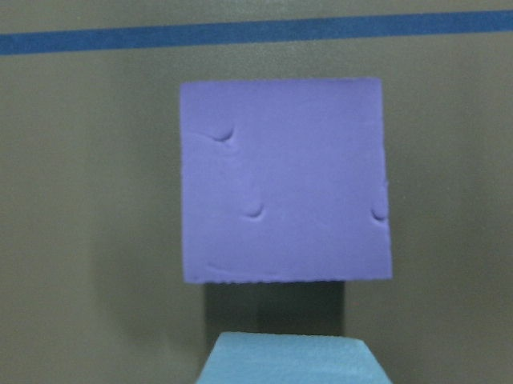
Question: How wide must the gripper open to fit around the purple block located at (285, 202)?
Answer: 2.4 inches

